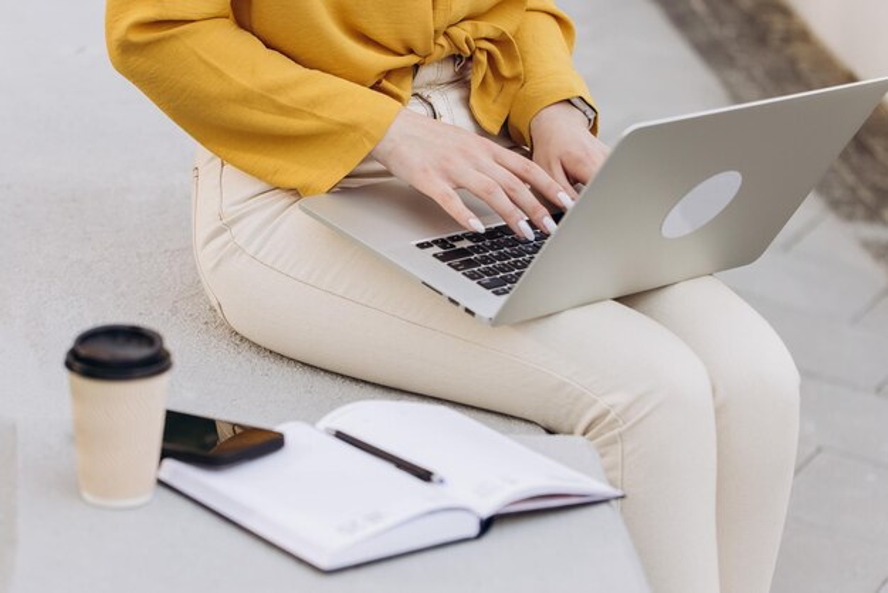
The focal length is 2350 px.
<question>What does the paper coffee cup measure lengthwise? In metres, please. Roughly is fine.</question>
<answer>The span of the paper coffee cup along its longest direction is 0.1 metres.</answer>
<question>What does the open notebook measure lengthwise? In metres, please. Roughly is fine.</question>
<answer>The span of the open notebook along its longest direction is 0.3 metres.</answer>
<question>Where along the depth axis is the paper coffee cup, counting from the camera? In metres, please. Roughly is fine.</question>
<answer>The paper coffee cup appears at a camera distance of 1.4 metres.</answer>
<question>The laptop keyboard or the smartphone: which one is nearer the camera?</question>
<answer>Between the laptop keyboard and the smartphone, the one more in the foreground is the smartphone.</answer>
